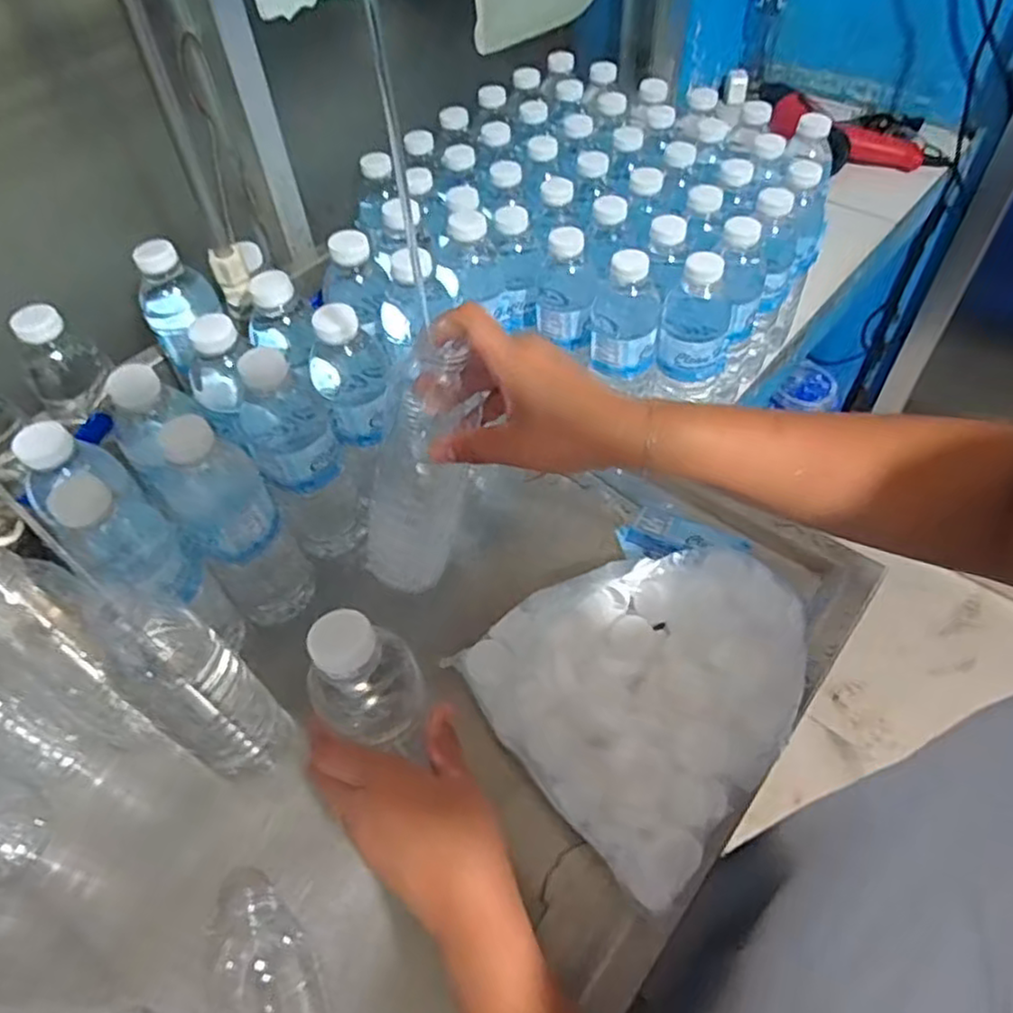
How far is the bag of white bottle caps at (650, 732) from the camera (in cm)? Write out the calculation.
Opposite edges: (458, 652), (676, 898)
Actual span: about 22.7 cm
Span in pixels = sqrt((676 - 458)^2 + (898 - 652)^2) = 329 px
Focal length: about 700 px
Distance from the camera = focal length * actual span / span in pixels = 700 * 22.7 / 329 = 48.3 cm
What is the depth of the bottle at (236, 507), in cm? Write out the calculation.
Opposite edges: (166, 421), (296, 617)
Actual span: about 17.1 cm
Span in pixels = sqrt((296 - 166)^2 + (617 - 421)^2) = 235 px
Distance from the camera = focal length * actual span / span in pixels = 700 * 17.1 / 235 = 50.9 cm
